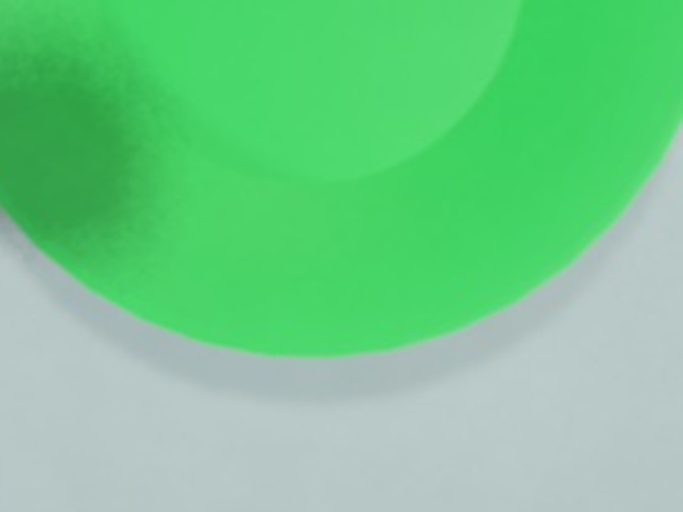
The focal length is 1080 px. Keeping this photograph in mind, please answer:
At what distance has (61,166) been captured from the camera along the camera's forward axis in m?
0.223

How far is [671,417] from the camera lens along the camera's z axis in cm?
25.3

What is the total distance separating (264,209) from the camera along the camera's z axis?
0.232 meters

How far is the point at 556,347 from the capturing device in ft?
0.814

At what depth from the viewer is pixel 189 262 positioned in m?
0.229

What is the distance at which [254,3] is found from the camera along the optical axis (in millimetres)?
222

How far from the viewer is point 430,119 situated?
229 millimetres

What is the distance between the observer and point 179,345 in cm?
25.0

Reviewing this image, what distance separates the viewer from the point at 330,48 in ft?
0.737
